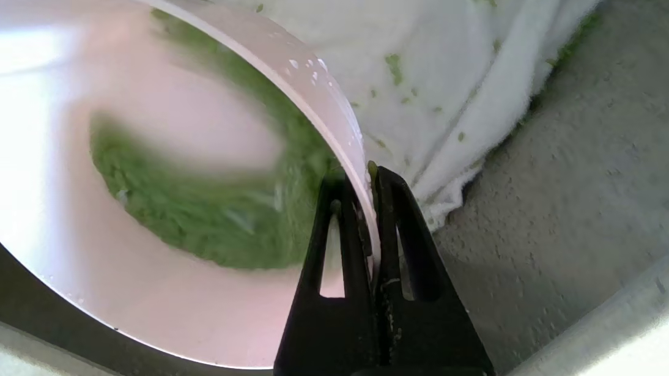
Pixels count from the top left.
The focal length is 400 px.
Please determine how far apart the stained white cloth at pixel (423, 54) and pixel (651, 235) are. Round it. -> about 20 centimeters
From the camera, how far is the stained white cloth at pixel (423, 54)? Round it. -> about 33 centimeters
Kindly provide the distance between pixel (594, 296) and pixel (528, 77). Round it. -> about 18 centimeters
